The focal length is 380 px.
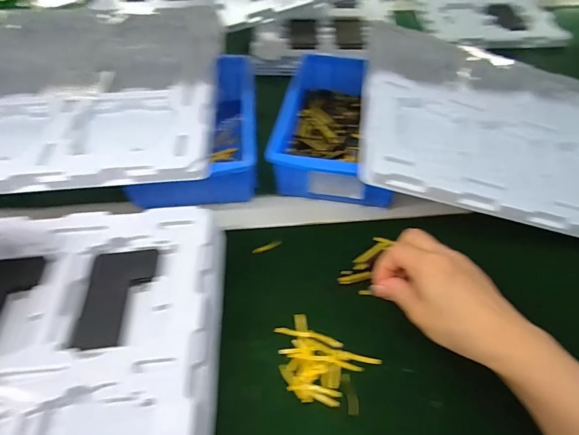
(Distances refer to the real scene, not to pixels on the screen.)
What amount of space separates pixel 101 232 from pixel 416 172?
0.283 m

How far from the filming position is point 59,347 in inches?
11.08

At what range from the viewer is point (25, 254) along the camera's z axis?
331 mm

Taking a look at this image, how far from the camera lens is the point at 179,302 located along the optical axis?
0.300 metres

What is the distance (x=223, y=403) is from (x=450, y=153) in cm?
30.5

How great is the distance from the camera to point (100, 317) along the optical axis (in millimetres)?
301

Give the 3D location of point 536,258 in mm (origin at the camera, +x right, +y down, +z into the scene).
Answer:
(322, 54, 480)

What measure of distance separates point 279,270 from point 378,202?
0.410 feet

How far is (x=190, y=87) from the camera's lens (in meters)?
0.416

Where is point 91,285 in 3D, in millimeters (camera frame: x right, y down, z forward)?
(-159, 55, 315)

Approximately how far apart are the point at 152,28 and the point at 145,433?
1.504ft

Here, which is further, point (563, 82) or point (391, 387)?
point (563, 82)

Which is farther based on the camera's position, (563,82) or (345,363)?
(563,82)

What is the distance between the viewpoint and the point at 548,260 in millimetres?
467

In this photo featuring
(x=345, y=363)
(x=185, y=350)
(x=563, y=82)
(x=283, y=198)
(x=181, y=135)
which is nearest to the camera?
(x=185, y=350)

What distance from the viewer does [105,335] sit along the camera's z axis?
29.2cm

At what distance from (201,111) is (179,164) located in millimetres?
77

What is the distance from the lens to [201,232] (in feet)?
1.099

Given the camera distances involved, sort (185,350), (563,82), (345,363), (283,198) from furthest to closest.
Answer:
(563,82) → (283,198) → (345,363) → (185,350)

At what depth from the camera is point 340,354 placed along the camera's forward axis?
0.311 meters

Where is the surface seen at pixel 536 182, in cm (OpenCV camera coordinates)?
(25.5, -3.6, 37.9)

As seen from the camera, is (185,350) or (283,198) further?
(283,198)

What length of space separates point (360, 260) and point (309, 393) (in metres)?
0.129
